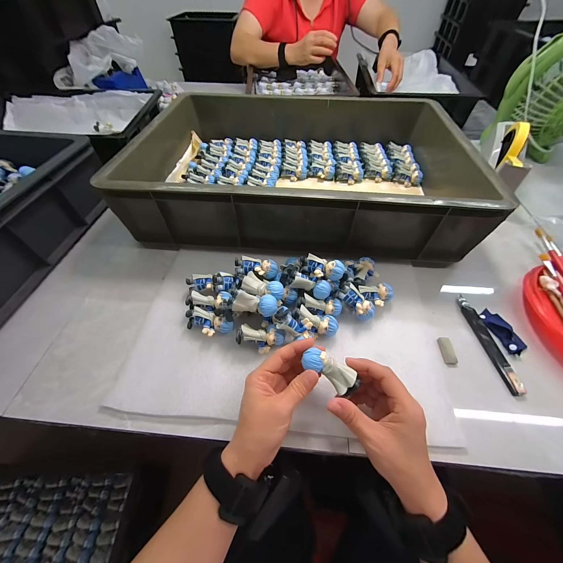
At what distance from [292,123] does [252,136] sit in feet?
0.384

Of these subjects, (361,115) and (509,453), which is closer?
(509,453)

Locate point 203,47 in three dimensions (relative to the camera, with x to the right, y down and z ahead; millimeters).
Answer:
(-549, -1644, 1741)

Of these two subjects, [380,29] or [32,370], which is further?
[380,29]

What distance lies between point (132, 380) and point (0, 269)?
255 millimetres

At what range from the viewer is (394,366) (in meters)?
0.318

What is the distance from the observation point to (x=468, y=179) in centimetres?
49.8

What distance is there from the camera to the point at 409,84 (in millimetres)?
876

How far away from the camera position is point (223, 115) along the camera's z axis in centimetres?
63.4

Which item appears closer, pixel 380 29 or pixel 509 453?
pixel 509 453

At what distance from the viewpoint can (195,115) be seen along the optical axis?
0.613 metres

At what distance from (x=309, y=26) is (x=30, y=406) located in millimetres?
1270

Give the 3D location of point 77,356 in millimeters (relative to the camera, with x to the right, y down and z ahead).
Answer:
(-274, 100, 332)

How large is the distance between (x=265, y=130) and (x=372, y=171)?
1.023ft

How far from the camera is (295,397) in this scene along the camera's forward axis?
0.799 feet

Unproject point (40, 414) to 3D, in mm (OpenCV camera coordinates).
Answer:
(-285, 158, 292)

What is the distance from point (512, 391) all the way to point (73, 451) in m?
1.044

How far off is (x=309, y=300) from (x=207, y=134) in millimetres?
570

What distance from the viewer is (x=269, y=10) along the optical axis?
0.847 metres

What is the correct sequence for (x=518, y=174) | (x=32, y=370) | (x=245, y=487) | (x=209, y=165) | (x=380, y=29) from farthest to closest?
1. (x=380, y=29)
2. (x=209, y=165)
3. (x=518, y=174)
4. (x=32, y=370)
5. (x=245, y=487)

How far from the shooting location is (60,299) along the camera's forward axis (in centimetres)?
38.5

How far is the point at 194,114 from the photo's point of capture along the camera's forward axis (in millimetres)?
609

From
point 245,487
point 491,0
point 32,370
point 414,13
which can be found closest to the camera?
point 245,487
